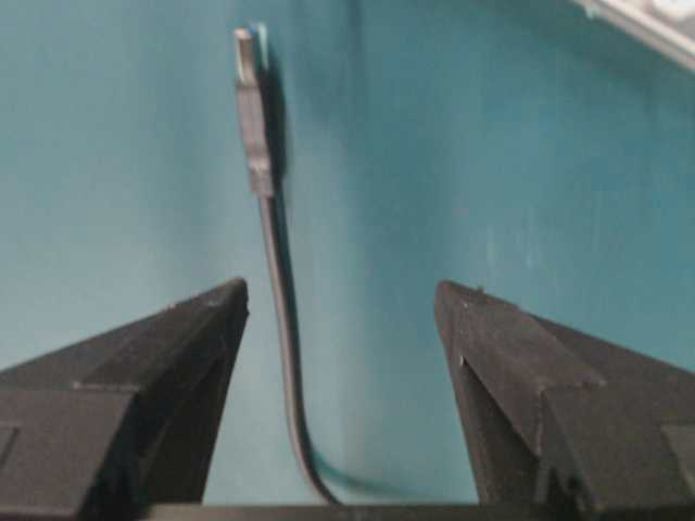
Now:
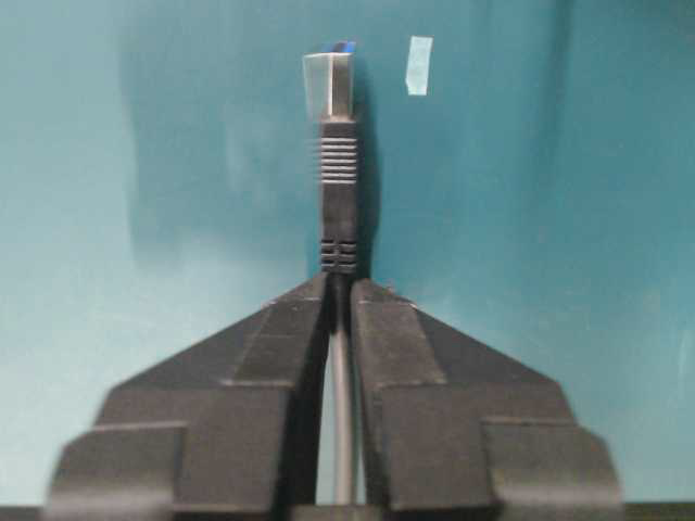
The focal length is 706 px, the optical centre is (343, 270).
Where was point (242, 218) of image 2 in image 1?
[170, 176]
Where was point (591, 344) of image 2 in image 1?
[431, 251]
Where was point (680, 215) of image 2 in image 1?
[474, 149]
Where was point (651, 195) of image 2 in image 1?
[449, 136]
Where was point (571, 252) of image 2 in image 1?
[402, 182]
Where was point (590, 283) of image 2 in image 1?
[420, 205]
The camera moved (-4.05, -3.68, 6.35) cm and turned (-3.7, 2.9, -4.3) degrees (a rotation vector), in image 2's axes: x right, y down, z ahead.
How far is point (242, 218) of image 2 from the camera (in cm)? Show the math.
Match in image 1: (170, 176)
Lens distortion: small
Corrected for the turn = (170, 176) rotated by (3.7, -2.9, 4.3) degrees = (139, 113)
Shift in y = 113 - 218 = -105 px
Pixels from centre = 113 - 270 = -157 px
Depth = (focal length × move down - pixels from centre × move ahead) / shift = (706 × (-3.68) - (-157) × 6.35) / (-105) = (-2598.08 - (-996.95)) / (-105) = -1601.13 / (-105) = 15.2 cm
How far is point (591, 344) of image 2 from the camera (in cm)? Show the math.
Match in image 1: (431, 251)
Lens distortion: small
Corrected for the turn = (431, 251) rotated by (3.7, -2.9, 4.3) degrees = (398, 211)
Shift in x = 398 - 591 = -193 px
Pixels from centre = 398 - 343 = 55 px
Depth = (focal length × move right - pixels from centre × move ahead) / shift = (706 × (-4.05) - 55 × 6.35) / (-193) = (-2859.3 - 349.25) / (-193) = -3208.55 / (-193) = 16.6 cm
